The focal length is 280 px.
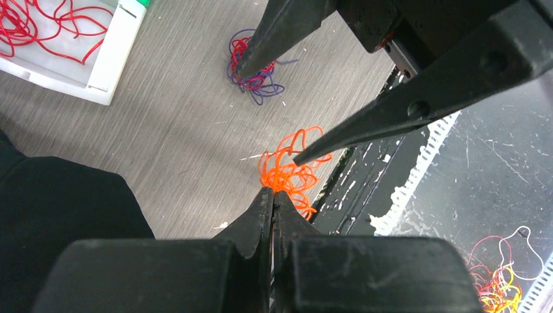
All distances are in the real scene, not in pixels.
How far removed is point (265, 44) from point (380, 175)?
0.338 m

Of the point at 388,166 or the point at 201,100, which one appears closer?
the point at 201,100

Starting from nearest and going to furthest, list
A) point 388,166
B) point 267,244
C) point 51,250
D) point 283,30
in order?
point 267,244 < point 283,30 < point 51,250 < point 388,166

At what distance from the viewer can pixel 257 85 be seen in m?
0.377

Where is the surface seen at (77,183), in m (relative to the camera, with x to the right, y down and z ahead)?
(-0.176, 0.022, 0.247)

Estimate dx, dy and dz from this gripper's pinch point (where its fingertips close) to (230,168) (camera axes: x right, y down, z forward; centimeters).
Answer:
(-6.1, -0.4, 24.2)

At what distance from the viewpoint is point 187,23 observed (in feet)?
1.158

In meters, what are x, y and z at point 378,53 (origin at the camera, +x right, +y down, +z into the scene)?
(0.150, -0.153, 0.410)

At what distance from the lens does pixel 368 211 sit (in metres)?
0.441

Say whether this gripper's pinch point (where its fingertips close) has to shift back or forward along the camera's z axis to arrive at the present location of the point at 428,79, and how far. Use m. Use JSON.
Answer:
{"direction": "back", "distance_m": 0.041}

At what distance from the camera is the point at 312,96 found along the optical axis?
0.400 metres

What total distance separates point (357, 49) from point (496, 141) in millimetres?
295

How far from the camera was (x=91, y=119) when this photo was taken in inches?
13.66

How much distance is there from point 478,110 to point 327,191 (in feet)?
0.930

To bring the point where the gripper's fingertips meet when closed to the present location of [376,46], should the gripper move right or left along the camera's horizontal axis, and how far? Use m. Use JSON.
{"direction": "right", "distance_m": 0.061}

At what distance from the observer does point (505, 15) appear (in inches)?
3.20

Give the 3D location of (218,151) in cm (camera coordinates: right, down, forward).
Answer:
(-7.8, -0.9, 38.5)

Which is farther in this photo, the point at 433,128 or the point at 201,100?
the point at 433,128

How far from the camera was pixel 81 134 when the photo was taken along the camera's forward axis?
0.347 m

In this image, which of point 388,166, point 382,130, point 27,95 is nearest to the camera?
point 382,130

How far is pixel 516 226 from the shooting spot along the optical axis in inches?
19.92

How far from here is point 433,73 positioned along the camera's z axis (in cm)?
10.6

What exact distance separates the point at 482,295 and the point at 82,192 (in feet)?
2.128

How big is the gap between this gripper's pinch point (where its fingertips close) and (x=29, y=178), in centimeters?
20.1

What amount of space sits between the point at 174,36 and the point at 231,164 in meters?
0.179

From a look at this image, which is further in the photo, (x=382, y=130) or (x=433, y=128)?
(x=433, y=128)

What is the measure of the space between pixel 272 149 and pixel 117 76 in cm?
20.9
